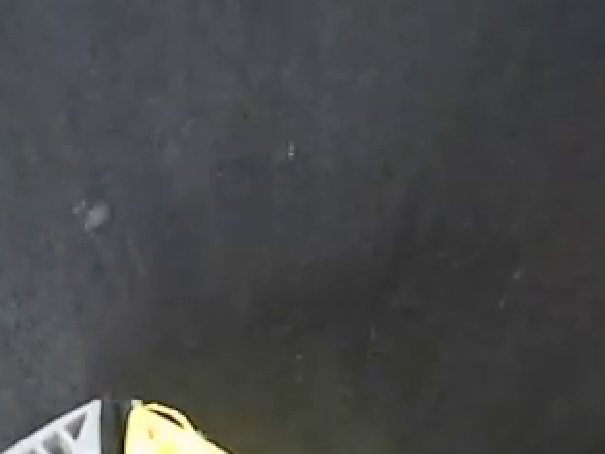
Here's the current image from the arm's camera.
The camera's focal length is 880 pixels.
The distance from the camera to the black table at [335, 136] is 127 millimetres.
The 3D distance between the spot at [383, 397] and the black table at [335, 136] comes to 39 millimetres.
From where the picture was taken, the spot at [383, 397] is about 131 millimetres away.
